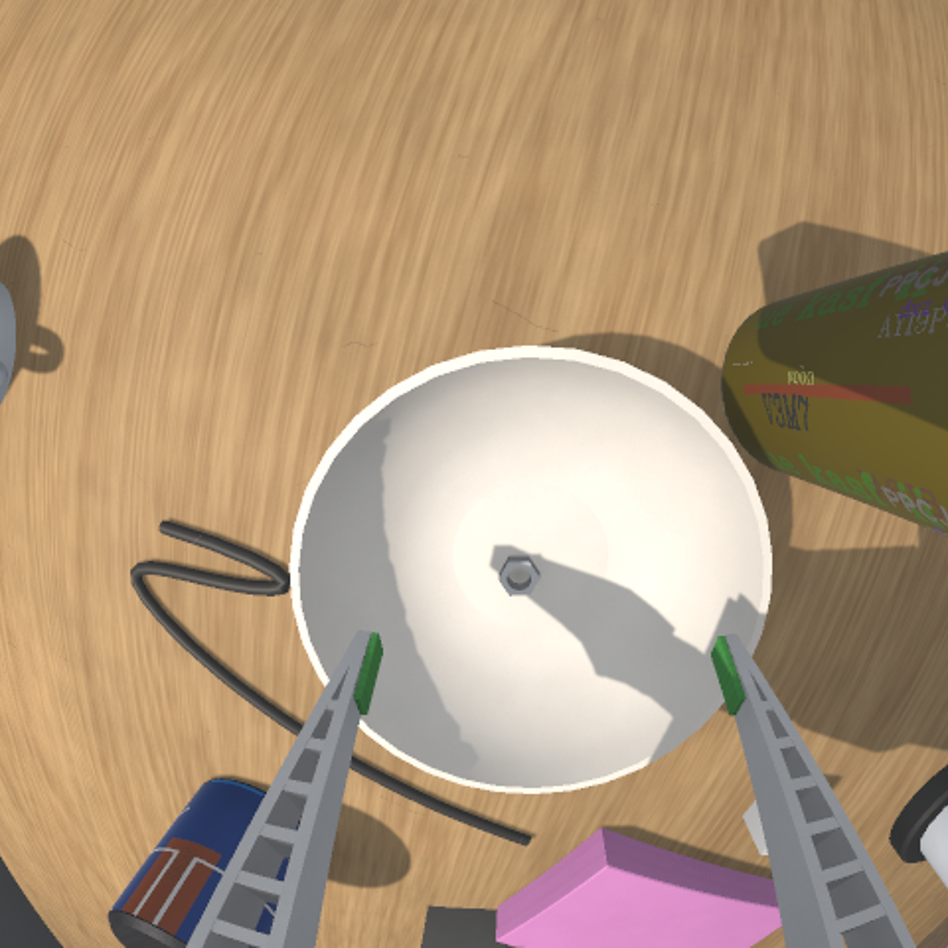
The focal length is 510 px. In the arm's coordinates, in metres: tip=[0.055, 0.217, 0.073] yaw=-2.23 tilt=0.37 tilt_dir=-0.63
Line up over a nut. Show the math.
Nut: at (518, 587)
Spot straight below the gripper: (543, 574)
Offset right in the picture ≈ -0.009 m
Offset up in the picture ≈ -0.005 m
Picture right, in the arm's axes = (cos(yaw), sin(yaw)) = (cos(-2.23), sin(-2.23)) = (-0.612, -0.790)
Picture up, in the arm's axes = (-sin(yaw), cos(yaw)) = (0.790, -0.612)
Move = offset right · picture right + offset up · picture up = -0.009 · (-0.612, -0.790) + (-0.005) · (0.790, -0.612) = (0.002, 0.010) m
Goal = tip + move = (0.055, 0.217) + (0.002, 0.010) = (0.057, 0.227) m
Distance to move = √(0.002² + 0.010²) = 0.010 m
Already lined up (within 0.02 m)? 0.010 < 0.02, so yes
